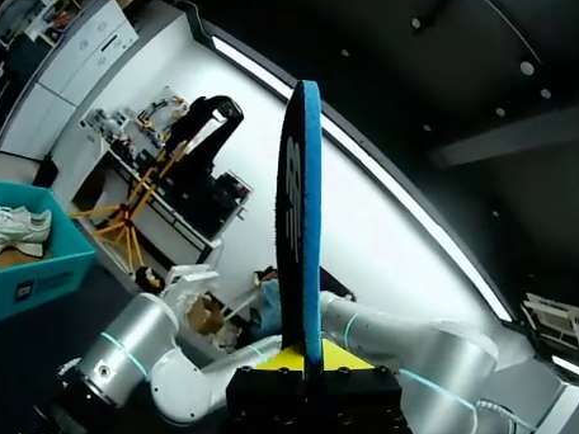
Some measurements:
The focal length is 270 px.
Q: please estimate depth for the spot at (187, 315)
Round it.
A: 8 feet
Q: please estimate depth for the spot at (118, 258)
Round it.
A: 7 feet
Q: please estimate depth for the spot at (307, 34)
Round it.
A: 9 feet
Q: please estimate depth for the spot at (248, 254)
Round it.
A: 10 feet
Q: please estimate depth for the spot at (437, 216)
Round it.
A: 10 feet
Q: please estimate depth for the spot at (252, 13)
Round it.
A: 9 feet
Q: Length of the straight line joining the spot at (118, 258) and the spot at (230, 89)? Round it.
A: 8 feet
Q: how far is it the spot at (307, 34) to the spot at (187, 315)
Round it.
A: 11 feet
